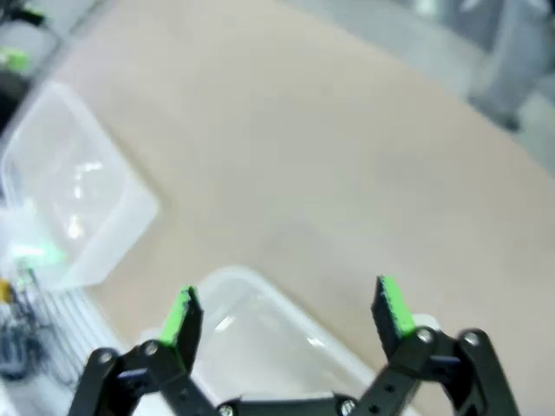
Q: What's the camera's distance to pixel x=220, y=48?
A: 0.479 metres
Q: Check: pixel x=534, y=200 nearer than 0.2 metres to camera?
A: Nope
Q: Camera distance of pixel x=192, y=225?
A: 0.416 metres
Q: What is the depth value of pixel x=241, y=321?
A: 0.375 metres
